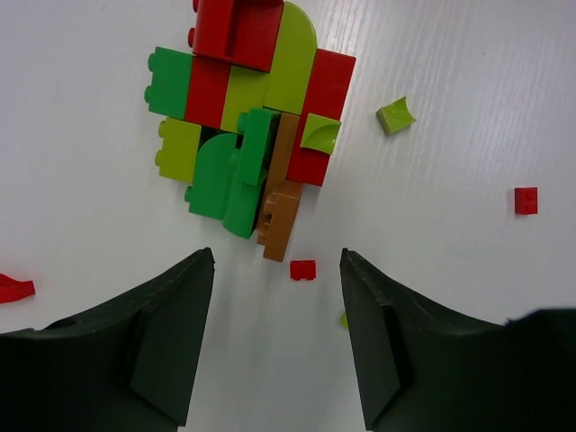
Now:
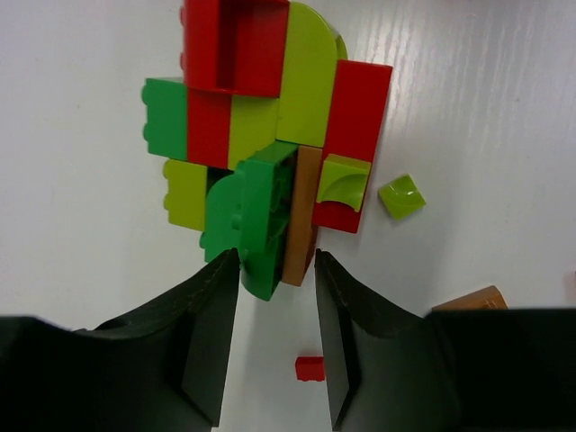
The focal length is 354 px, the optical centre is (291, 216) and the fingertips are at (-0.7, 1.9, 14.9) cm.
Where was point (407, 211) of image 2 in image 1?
[402, 126]
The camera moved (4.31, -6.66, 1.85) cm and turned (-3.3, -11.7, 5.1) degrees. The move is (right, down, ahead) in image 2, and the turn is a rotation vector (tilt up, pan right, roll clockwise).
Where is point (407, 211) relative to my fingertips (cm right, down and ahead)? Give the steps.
Match in image 1: (402, 126)
Lens distortion: small
Corrected for the turn = (402, 126) rotated by (3.3, 11.7, -5.1) degrees = (480, 81)
Shift in y = 81 − 211 = -130 px
Pixels from centre = 81 − 216 = -135 px
Depth = (focal length × move down − pixels from centre × move ahead) / shift = (354 × (-6.66) − (-135) × 1.85) / (-130) = (-2357.64 − (-249.75)) / (-130) = -2107.89 / (-130) = 16.2 cm
Right of the camera = (x − centre x) × depth / focal length = (407 − 291) × 16.2 / 354 = 5.3 cm
Down from the camera = (y − centre y) × depth / focal length = (211 − 216) × 16.2 / 354 = -0.2 cm
From the fingertips = (right, down, depth) − fingertips = (5.3, -0.2, 16.2) − (-0.7, 1.9, 14.9) = (6.0, -2.1, 1.3) cm
If I closed now, would that point be between the fingertips? no
